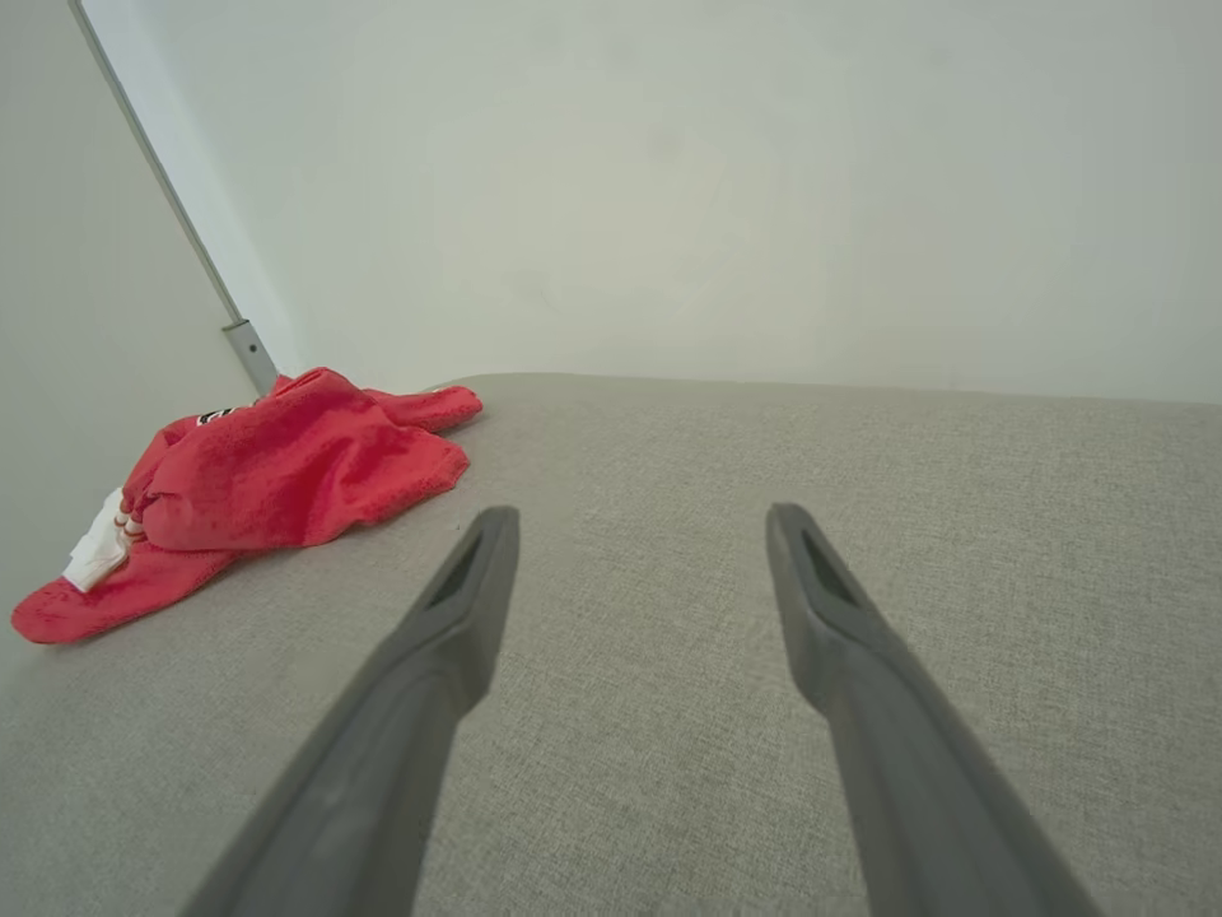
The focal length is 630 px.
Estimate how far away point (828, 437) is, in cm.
33.5
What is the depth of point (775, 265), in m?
0.54
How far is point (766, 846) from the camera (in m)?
0.17
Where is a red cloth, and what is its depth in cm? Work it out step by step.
Position in the image: (275, 473)
Edges: (206, 414), (260, 550)
Apparent span = sqrt((260 - 206)**2 + (550 - 414)**2) = 146 px
Actual span ~ 7.8 cm
Distance = focal length * actual span / apparent span = 630 * 7.8 / 146 = 33.7 cm
